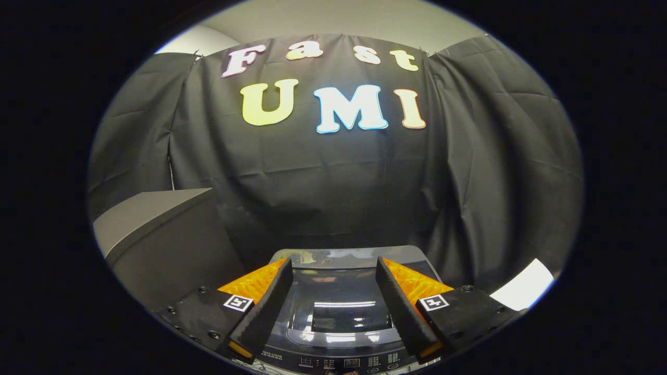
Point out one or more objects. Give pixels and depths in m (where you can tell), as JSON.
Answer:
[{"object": "pale white flat panel", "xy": [523, 286]}, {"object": "matte grey box-shaped block", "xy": [156, 235]}, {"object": "dark grey top-loading washing machine", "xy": [333, 354]}, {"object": "creased black cloth wall", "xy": [333, 182], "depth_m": 0.826}]

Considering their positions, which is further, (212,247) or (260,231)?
(260,231)

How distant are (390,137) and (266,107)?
26.93 inches

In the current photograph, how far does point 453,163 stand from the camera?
28.30 inches

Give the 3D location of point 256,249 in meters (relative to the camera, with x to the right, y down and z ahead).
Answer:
(-0.472, 0.368, 0.869)

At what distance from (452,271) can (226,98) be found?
1688 millimetres

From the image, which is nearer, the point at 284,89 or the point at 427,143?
the point at 284,89

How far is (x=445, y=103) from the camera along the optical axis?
72.6 cm

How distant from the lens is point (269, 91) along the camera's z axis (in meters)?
0.71

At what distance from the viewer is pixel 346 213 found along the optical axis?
0.87 metres

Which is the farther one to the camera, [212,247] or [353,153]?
[353,153]

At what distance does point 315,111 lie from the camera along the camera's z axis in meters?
0.76

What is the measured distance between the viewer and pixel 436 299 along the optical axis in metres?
0.06

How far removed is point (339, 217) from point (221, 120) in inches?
35.13

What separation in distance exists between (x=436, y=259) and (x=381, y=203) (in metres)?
0.54

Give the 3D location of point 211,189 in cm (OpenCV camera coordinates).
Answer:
(-24.4, -1.1, 26.5)

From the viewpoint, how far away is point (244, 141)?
0.75 meters

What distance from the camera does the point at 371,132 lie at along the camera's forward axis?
0.79m
